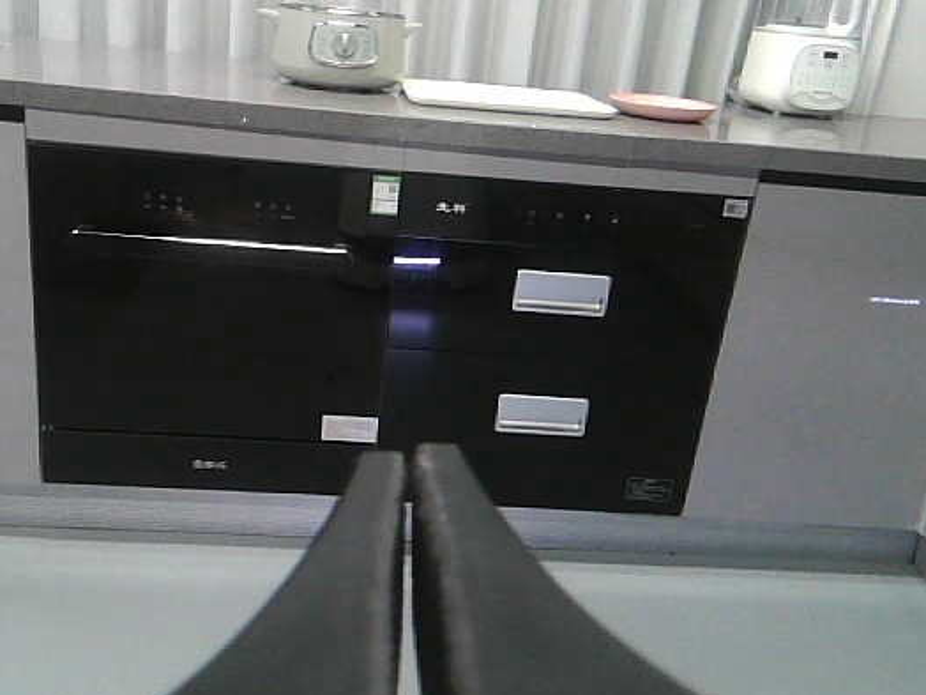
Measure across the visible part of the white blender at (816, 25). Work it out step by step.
Actual span ≈ 22.7 cm
Edge pixels: (754, 15), (859, 32)
Span in the image = √((859 - 754)² + (32 - 15)²) = 106 px
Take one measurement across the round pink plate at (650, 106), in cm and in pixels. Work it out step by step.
Actual span ≈ 17.9 cm
Edge pixels: (611, 101), (713, 114)
Span in the image = √((713 - 611)² + (114 - 101)²) = 103 px
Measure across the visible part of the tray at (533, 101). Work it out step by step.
Actual span ≈ 38.5 cm
Edge pixels: (401, 90), (616, 108)
Span in the image = √((616 - 401)² + (108 - 90)²) = 216 px
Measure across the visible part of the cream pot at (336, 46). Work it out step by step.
Actual span ≈ 23.5 cm
Edge pixels: (273, 41), (405, 53)
Span in the image = √((405 - 273)² + (53 - 41)²) = 133 px
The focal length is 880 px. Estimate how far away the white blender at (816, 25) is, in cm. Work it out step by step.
Distance = focal length × actual span / span in the image = 880 × 22.7 / 106 = 188.5 cm
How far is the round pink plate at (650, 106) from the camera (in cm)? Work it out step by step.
Distance = focal length × actual span / span in the image = 880 × 17.9 / 103 = 152.9 cm
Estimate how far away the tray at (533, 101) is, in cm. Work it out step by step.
Distance = focal length × actual span / span in the image = 880 × 38.5 / 216 = 156.9 cm
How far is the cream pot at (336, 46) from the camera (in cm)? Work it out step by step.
Distance = focal length × actual span / span in the image = 880 × 23.5 / 133 = 155.5 cm
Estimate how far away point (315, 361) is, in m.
1.505
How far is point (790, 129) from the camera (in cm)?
161.9
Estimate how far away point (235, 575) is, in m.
1.534
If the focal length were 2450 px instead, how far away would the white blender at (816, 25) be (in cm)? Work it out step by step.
Distance = focal length × actual span / span in the image = 2450 × 22.7 / 106 = 524.7 cm
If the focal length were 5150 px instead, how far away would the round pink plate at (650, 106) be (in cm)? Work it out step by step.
Distance = focal length × actual span / span in the image = 5150 × 17.9 / 103 = 895.0 cm
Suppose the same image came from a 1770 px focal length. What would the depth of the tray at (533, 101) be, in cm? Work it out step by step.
Distance = focal length × actual span / span in the image = 1770 × 38.5 / 216 = 315.5 cm
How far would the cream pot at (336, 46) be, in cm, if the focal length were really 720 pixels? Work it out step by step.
Distance = focal length × actual span / span in the image = 720 × 23.5 / 133 = 127.2 cm
